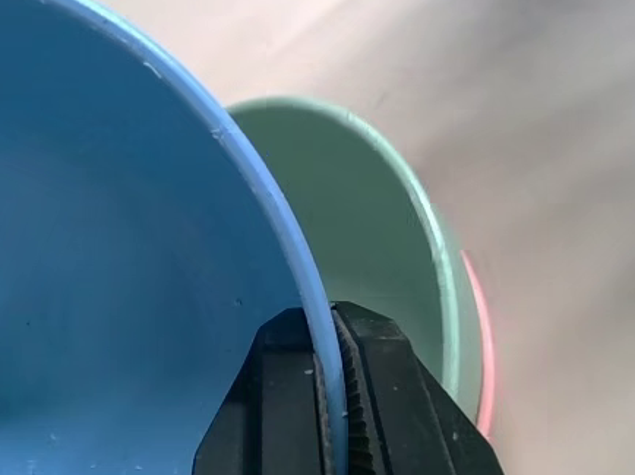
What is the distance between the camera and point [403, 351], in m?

0.074 meters from the camera.

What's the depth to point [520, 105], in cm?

I'd say 23.9 centimeters.

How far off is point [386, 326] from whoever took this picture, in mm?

About 78 millimeters from the camera.

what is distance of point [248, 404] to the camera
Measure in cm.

Roughly 6.7 centimeters.

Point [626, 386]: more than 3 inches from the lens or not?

yes

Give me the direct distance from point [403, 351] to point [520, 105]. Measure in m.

Approximately 0.191 meters.

